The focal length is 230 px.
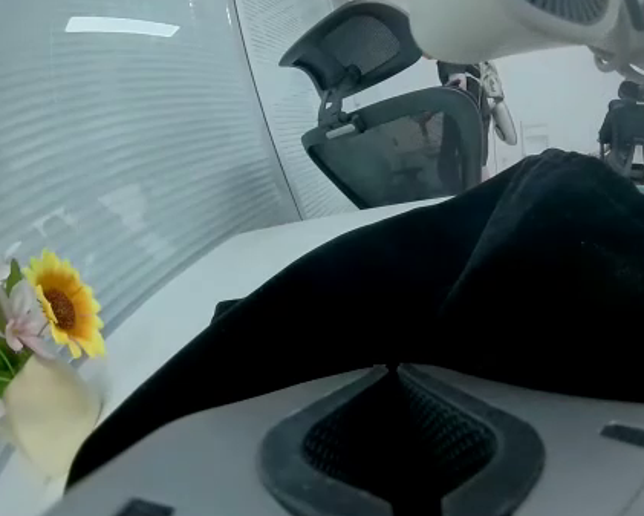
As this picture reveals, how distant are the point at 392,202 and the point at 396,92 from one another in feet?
7.63

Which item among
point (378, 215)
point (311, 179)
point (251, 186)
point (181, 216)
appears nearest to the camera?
point (378, 215)

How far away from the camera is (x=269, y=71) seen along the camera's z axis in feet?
2.22

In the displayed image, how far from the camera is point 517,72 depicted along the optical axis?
1.47 meters

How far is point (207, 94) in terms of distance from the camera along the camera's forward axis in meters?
0.51

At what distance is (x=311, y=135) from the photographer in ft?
1.91

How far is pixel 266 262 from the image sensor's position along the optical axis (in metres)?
0.34

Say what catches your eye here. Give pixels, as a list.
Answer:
- bag [539,282]

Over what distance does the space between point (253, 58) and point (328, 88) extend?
355mm

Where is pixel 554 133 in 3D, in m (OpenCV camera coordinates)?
(2.647, -1.503, 1.583)

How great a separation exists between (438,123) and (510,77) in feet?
9.19

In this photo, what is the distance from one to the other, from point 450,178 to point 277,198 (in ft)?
1.70

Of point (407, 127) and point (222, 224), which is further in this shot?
point (222, 224)

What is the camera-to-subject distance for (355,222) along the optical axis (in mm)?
367

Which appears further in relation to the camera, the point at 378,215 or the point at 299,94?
the point at 299,94

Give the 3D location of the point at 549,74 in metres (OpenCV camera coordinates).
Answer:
(2.384, -2.116, 1.271)

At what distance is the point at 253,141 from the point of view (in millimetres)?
647

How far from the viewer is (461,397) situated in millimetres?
64
